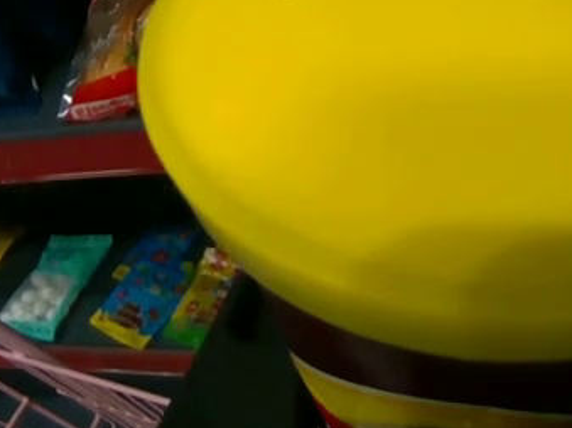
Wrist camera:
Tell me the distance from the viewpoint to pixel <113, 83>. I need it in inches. 21.1 in
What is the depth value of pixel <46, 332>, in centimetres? 97.6 cm
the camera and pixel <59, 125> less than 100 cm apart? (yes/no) Yes
